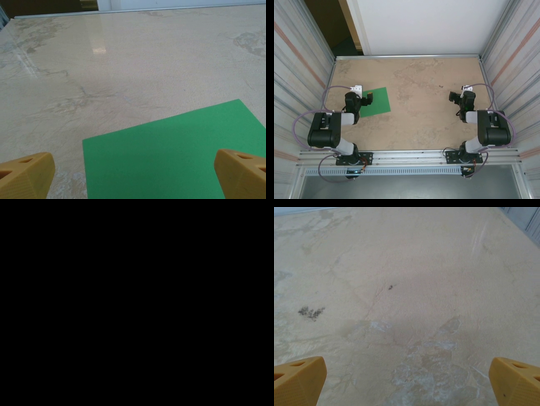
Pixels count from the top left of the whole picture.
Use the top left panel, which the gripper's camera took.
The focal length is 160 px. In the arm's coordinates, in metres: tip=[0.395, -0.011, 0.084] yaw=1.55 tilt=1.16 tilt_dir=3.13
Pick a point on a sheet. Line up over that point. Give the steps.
Sheet: at (174, 153)
Going straight down, the gripper lands at: (135, 185)
Error right in the image ≈ 0.040 m
Error up in the image ≈ 0.029 m
Image right, in the arm's axes = (cos(yaw), sin(yaw)) = (cos(1.55), sin(1.55)) = (0.021, 1.000)
Image up, in the arm's axes = (-sin(yaw), cos(yaw)) = (-1.000, 0.021)
Move = error right · image right + error up · image up = 0.040 · (0.021, 1.000) + 0.029 · (-1.000, 0.021) = (-0.028, 0.041) m
New position = tip + move = (0.395, -0.011) + (-0.028, 0.041) = (0.367, 0.030) m
Length of the move = √((-0.028)² + 0.041²) = 0.050 m
Already lined up (within 0.02 m)? 0.050 ≥ 0.02, so no
